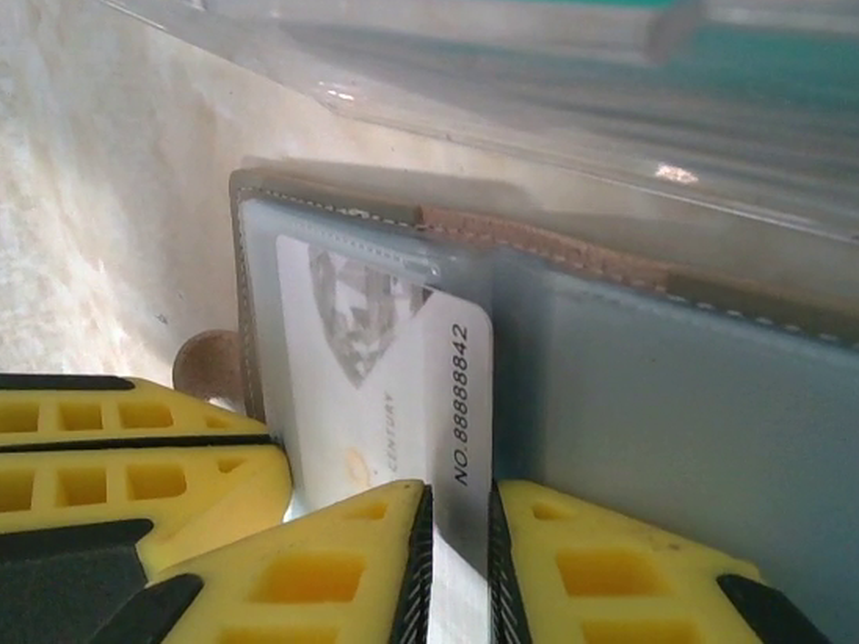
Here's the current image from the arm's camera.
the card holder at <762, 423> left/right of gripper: right
